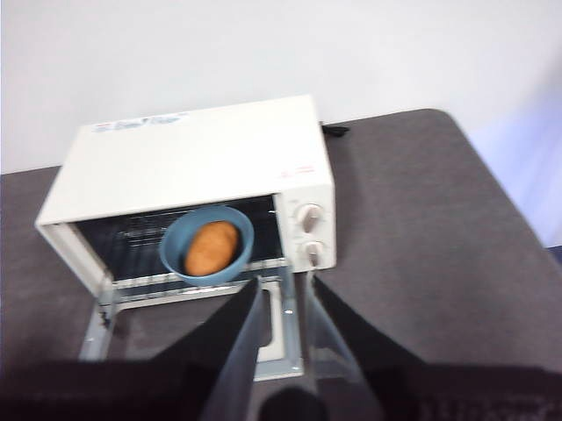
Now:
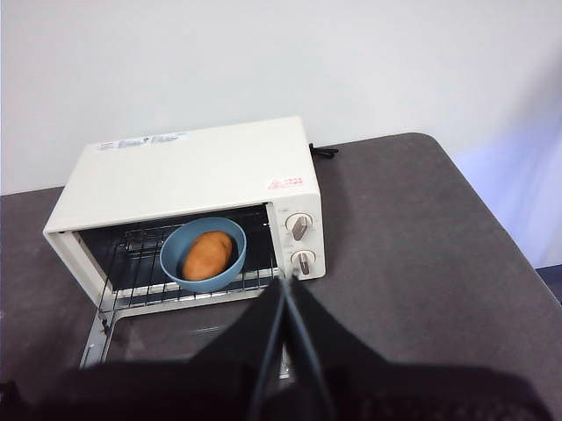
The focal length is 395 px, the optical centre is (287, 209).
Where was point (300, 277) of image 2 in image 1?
[309, 268]
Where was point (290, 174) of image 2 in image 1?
[300, 162]
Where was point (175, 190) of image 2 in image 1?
[176, 179]
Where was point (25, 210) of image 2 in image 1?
[21, 191]
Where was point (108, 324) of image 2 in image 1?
[108, 317]
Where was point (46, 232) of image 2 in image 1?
[39, 224]
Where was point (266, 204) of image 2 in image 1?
[274, 195]
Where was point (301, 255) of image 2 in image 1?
[310, 247]
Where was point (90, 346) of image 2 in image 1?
[88, 339]
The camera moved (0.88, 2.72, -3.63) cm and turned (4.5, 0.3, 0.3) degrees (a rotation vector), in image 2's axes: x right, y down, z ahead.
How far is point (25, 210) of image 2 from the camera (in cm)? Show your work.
Match in image 1: (21, 191)
Lens distortion: small
With the camera's turn undone = (21, 191) rotated by (-4.5, -0.3, -0.3) degrees = (18, 223)
Parallax in y = 223 - 210 = 13 px
Pixels from centre = 223 - 209 = 14 px
Depth = (focal length × move down - pixels from centre × move ahead) / parallax = (395 × 2.72 - 14 × (-3.63)) / 13 = (1074.4 - (-50.82)) / 13 = 1125.22 / 13 = 86.6 cm
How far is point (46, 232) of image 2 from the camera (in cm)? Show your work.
Match in image 1: (39, 224)
Lens distortion: small
With the camera's turn undone = (39, 224) rotated by (-4.5, -0.3, -0.3) degrees = (35, 257)
Parallax in y = 257 - 232 = 25 px
Pixels from centre = 257 - 209 = 48 px
Depth = (focal length × move down - pixels from centre × move ahead) / parallax = (395 × 2.72 - 48 × (-3.63)) / 25 = (1074.4 - (-174.24)) / 25 = 1248.64 / 25 = 49.9 cm
